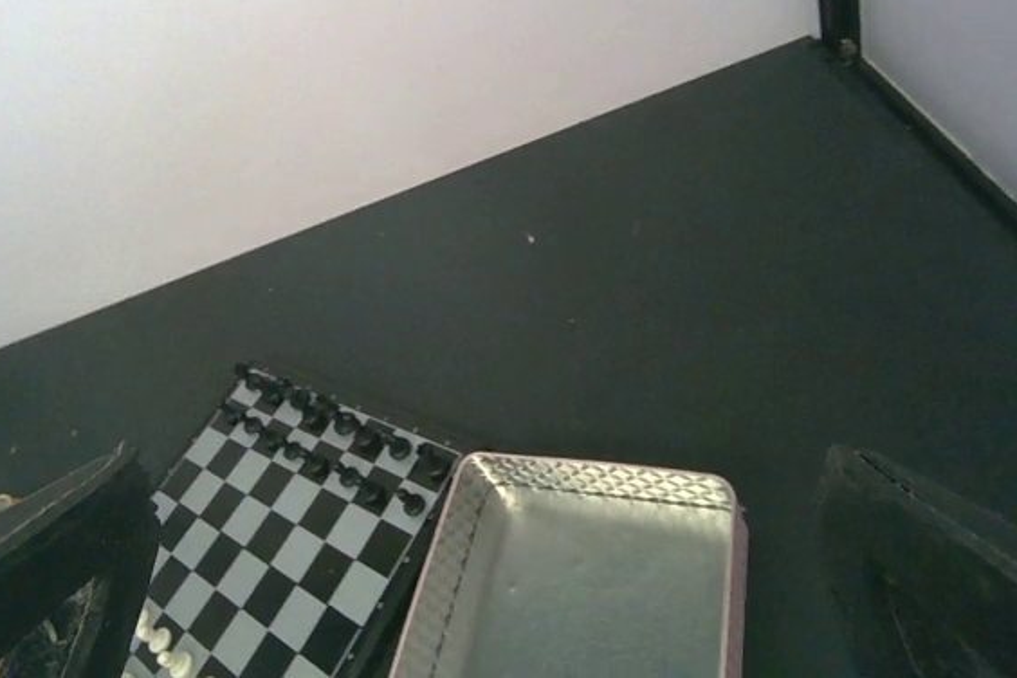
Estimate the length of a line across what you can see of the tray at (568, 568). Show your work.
Real span: about 18.3 cm
Edges: (426, 565), (743, 565)
Apparent span = 743 - 426 = 317 px
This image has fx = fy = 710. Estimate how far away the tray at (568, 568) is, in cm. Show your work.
Distance = focal length * real span / apparent span = 710 * 18.3 / 317 = 41.0 cm
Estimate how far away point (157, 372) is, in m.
0.743
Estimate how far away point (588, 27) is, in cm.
69.9
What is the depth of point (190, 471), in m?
0.598
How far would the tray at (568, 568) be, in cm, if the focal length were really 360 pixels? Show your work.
Distance = focal length * real span / apparent span = 360 * 18.3 / 317 = 20.8 cm
